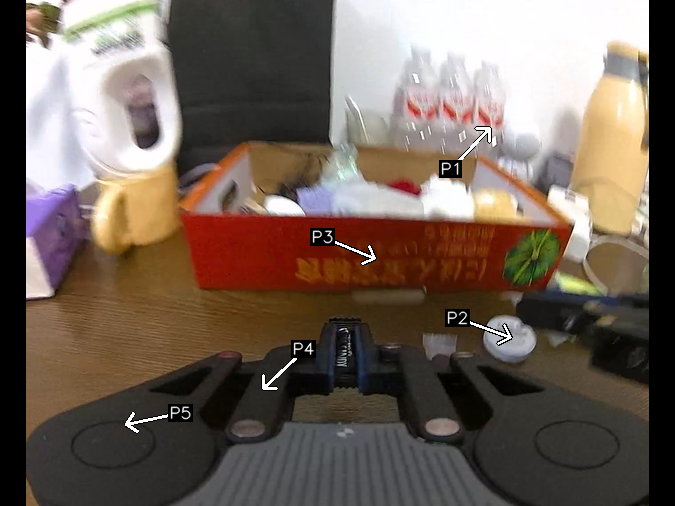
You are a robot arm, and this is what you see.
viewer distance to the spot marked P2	21 cm.
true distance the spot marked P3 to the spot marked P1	40 cm.
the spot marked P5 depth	5 cm.
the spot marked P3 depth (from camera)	24 cm.
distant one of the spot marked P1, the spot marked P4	The spot marked P1.
